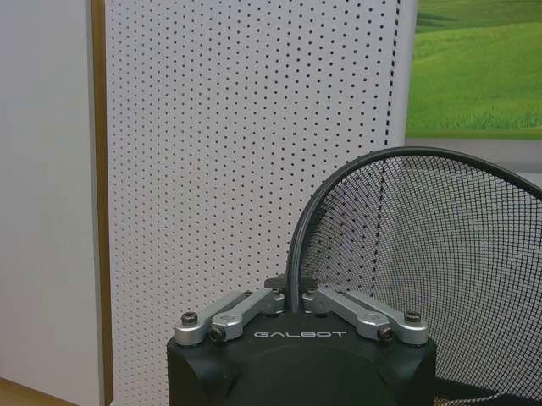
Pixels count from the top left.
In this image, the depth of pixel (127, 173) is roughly 0.644 m.
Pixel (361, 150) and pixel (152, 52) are 0.408 m apart.
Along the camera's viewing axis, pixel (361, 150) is 0.494 m out.
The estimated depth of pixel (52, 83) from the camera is 0.699 m.
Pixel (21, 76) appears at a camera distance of 0.726 m.
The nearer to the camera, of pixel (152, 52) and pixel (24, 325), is pixel (152, 52).
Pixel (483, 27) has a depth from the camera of 0.847 m.
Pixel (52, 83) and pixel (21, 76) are 0.093 m apart.
